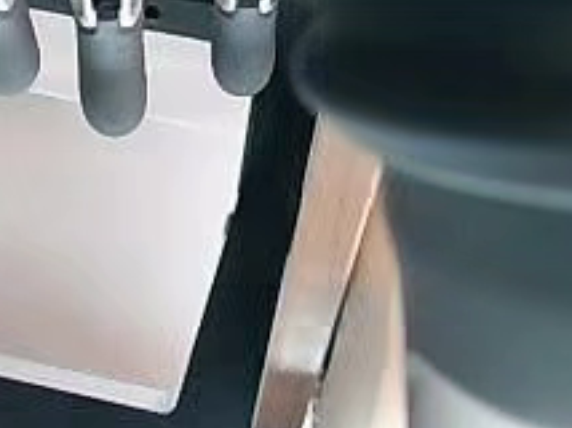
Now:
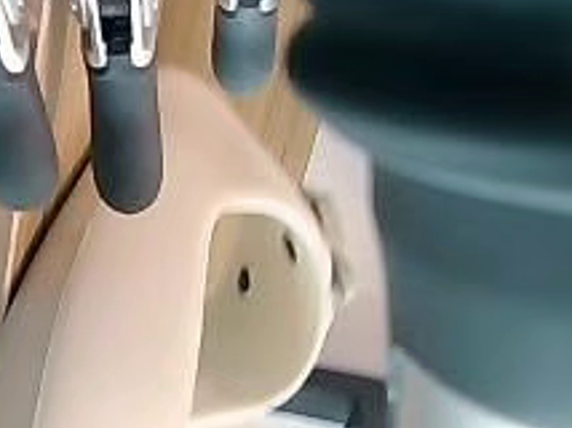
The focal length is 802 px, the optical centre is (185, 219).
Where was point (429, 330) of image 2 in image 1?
on the gripper
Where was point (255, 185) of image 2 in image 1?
out of view
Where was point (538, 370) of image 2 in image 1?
on the gripper
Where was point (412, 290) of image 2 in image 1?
on the gripper
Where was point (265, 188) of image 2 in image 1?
out of view
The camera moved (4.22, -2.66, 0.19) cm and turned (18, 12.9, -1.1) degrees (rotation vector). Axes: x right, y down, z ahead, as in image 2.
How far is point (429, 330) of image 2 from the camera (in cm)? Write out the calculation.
Same point in image 1: it moves with the camera, so can't triangulate
Depth by eye ≈ 7.3 cm
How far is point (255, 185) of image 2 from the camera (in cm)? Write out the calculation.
Same point in image 1: out of view, so can't triangulate
Depth by eye ≈ 16.7 cm
